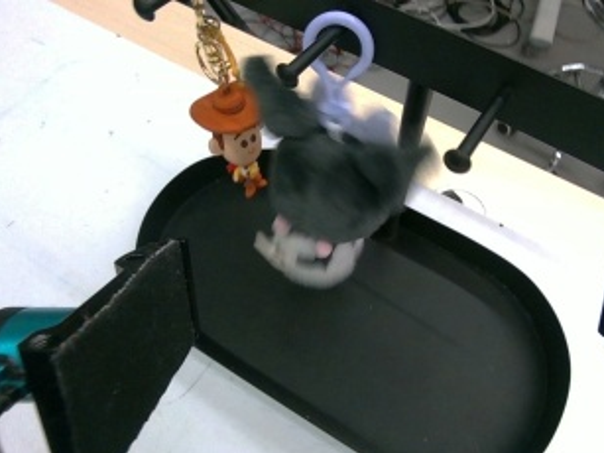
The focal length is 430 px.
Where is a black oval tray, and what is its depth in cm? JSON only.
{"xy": [414, 357], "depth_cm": 28.7}
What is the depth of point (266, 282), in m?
0.30
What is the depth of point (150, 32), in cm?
42.1
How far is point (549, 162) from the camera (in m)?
1.15
